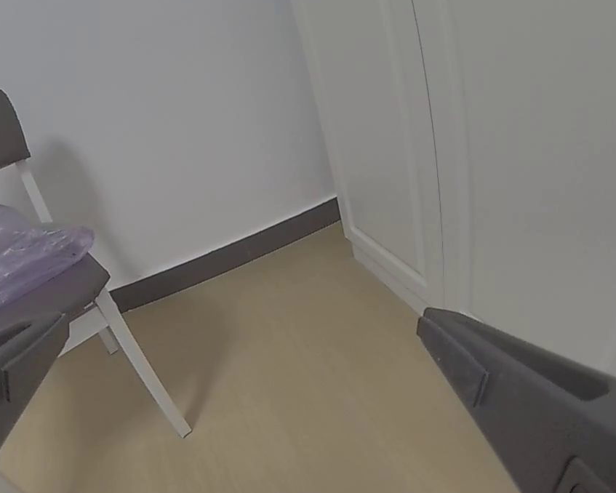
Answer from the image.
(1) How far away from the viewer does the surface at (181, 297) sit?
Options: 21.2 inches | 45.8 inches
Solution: 45.8 inches
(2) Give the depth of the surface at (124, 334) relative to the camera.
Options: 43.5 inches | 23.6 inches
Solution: 23.6 inches
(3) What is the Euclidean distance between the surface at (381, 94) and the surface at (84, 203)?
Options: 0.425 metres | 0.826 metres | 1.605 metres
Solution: 0.826 metres
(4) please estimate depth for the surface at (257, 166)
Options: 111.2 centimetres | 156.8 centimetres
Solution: 111.2 centimetres
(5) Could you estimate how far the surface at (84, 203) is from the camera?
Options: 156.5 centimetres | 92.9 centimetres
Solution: 92.9 centimetres
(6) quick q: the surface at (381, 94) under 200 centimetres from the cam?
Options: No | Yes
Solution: Yes
